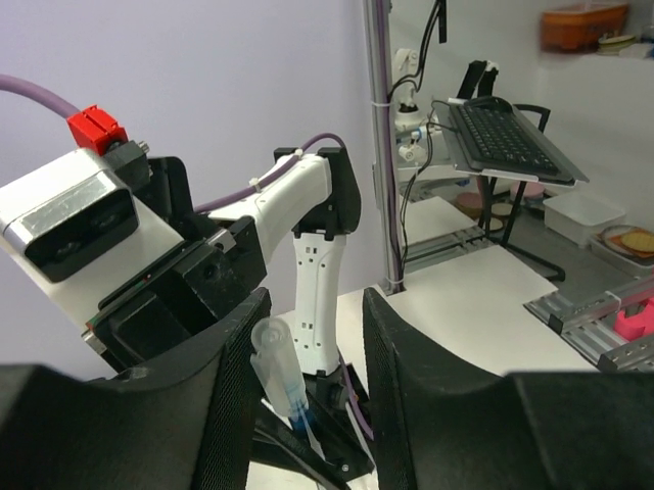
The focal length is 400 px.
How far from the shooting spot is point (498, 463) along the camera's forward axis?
1.32 inches

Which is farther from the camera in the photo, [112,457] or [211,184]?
[211,184]

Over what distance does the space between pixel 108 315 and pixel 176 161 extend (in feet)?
0.459

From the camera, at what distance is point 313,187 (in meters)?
0.456

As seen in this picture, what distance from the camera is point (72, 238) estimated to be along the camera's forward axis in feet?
0.494

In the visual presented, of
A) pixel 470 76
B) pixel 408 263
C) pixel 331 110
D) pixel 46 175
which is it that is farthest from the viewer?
pixel 470 76

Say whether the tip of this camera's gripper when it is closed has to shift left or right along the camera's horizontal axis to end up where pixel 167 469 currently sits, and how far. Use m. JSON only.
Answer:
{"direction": "left", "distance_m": 0.018}

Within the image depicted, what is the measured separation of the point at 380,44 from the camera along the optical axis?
65.1 centimetres

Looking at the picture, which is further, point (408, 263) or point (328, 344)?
point (408, 263)

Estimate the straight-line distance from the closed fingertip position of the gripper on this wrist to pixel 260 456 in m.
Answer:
0.091

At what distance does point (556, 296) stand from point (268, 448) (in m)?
0.800

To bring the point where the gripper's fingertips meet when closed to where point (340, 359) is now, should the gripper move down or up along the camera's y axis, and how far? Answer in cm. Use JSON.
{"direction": "down", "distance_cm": 13.8}

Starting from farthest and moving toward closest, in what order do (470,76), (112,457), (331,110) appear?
(470,76) > (331,110) > (112,457)

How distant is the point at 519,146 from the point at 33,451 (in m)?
0.707

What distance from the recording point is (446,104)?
85.9 centimetres

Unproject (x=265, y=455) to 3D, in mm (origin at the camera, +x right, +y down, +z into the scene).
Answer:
(-32, 99, 189)

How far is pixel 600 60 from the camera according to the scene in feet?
6.917

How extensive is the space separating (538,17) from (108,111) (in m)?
2.452

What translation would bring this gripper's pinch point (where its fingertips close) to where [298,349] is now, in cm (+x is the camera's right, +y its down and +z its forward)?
(-4.0, 11.9, 41.5)

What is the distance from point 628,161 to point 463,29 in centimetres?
114.6

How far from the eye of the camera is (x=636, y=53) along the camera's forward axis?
1996mm

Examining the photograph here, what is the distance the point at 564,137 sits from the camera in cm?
243.8

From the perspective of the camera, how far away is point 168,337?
0.171 meters

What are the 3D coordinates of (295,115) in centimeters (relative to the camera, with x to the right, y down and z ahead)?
(-6.5, -23.0, 69.1)

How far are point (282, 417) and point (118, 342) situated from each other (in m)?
0.079

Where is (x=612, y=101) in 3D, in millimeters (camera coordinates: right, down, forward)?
(1499, -787, 2113)

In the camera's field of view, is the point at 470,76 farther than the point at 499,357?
Yes
